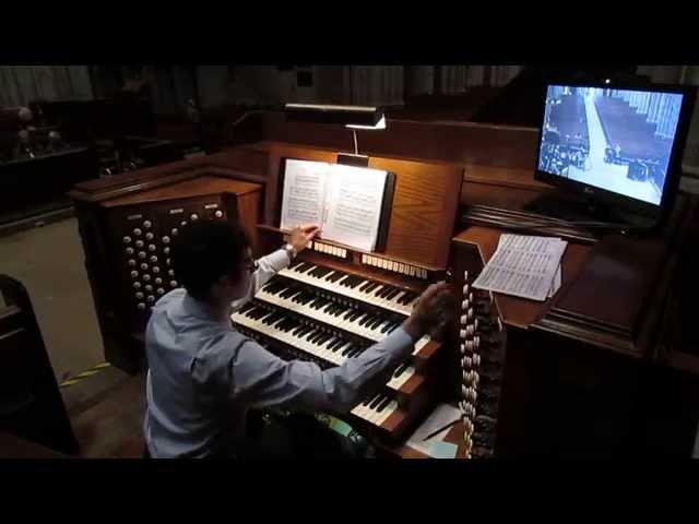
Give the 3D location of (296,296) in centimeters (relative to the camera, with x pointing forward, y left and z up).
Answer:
(265, 28, -18)

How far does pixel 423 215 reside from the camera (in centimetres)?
222

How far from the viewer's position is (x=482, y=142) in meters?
2.70

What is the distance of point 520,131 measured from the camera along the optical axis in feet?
8.45

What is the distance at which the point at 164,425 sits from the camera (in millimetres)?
1618

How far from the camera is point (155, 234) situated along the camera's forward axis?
2.71 meters

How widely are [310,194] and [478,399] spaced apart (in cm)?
135

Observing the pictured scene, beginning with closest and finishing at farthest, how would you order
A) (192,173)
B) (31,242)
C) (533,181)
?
(533,181) < (192,173) < (31,242)

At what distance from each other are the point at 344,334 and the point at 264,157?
1423 millimetres

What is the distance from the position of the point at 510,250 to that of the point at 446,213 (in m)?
0.44

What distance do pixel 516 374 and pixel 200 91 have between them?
1025 centimetres

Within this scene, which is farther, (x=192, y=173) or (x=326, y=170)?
(x=192, y=173)

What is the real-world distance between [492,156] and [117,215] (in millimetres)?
2046

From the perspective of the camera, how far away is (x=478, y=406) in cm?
177

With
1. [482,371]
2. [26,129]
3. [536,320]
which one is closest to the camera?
[536,320]

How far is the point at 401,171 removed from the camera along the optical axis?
90.9 inches

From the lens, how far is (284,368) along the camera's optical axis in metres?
1.52

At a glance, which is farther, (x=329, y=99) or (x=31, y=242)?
(x=329, y=99)

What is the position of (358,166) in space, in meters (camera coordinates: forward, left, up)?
(2.43, -0.05, 0.47)

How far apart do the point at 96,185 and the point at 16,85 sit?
26.1 feet

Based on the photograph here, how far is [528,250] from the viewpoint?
5.72ft

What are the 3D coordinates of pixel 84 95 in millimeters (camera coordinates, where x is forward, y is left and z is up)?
(9656, 5159, 3244)

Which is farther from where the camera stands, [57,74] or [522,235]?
[57,74]
